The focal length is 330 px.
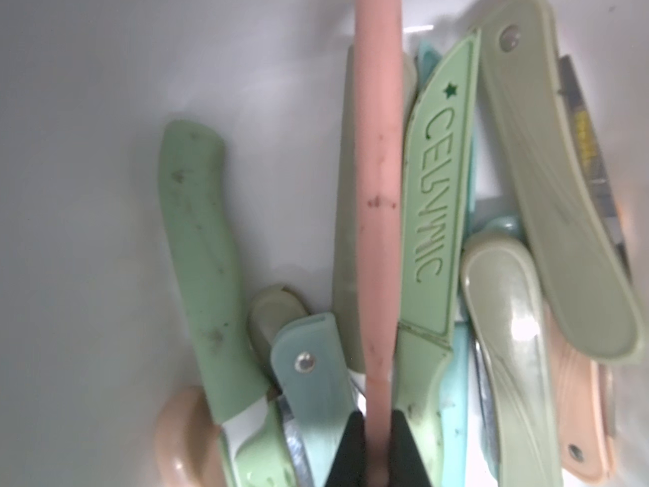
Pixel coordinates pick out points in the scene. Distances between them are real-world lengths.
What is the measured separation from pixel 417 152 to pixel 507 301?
0.162ft

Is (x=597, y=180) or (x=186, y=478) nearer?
(x=597, y=180)

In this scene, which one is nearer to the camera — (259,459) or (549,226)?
(549,226)

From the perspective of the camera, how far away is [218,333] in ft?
0.355

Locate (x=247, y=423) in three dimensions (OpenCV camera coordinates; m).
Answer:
(-0.023, 0.052, 0.110)

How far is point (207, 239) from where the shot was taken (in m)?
0.107

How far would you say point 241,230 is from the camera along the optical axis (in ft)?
0.382

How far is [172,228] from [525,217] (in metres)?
0.104

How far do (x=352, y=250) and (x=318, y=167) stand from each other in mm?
28

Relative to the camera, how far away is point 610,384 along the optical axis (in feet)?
0.327

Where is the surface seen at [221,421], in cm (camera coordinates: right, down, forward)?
(-3.1, 5.2, 11.1)

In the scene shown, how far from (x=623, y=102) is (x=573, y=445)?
0.355 ft

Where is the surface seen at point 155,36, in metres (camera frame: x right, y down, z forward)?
(-0.050, -0.059, 0.109)

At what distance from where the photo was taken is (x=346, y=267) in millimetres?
106

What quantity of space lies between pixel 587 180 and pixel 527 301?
0.036 meters

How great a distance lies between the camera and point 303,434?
0.110 metres

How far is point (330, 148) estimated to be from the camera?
107mm

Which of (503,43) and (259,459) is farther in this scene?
(259,459)

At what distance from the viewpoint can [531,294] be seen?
0.091m

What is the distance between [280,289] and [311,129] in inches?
1.97

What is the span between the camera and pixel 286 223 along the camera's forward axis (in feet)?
0.377
